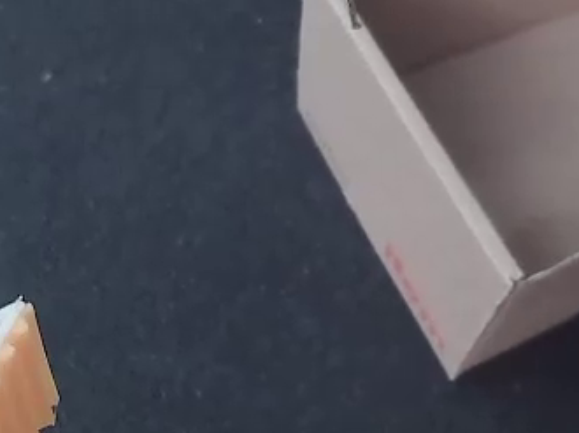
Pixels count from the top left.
camera proximity the spot at pixel [469, 279] vs the spot at pixel [150, 314]: The spot at pixel [469, 279].
nearer the camera, the spot at pixel [130, 302] or the spot at pixel [213, 48]: The spot at pixel [130, 302].
camera depth of the spot at pixel [560, 39]: 412 mm.
lens-to-spot at pixel [402, 130] distance: 291 mm.
depth at the spot at pixel [157, 419]: 331 mm.
the spot at pixel [150, 314] ↔ the spot at pixel [213, 48] distance: 121 mm.
the spot at pixel [402, 130] → the spot at pixel [560, 39] length: 157 mm.
